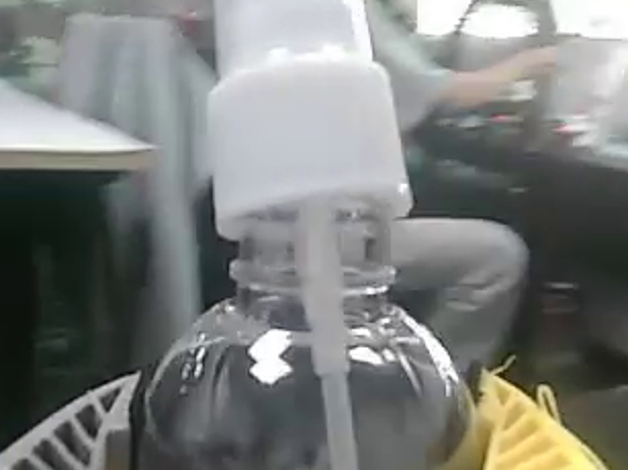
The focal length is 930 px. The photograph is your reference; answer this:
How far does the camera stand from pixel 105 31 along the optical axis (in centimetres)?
183.8

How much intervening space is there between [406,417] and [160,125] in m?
1.692

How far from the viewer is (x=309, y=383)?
0.105 m

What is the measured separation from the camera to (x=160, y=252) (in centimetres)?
167.4

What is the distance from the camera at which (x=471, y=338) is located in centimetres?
189.4

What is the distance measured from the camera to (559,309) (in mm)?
2184

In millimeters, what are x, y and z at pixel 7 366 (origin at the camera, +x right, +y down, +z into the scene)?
(-527, 227, 1580)

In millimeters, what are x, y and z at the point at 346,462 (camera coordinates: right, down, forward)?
(4, 25, 103)

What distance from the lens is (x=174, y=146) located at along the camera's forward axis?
5.724ft

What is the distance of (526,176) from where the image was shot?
2186mm

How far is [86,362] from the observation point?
5.945 feet

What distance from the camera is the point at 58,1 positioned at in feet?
8.405

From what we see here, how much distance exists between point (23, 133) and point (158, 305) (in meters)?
0.391

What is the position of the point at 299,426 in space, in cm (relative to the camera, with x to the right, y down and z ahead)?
(-0.2, 2.1, 10.5)
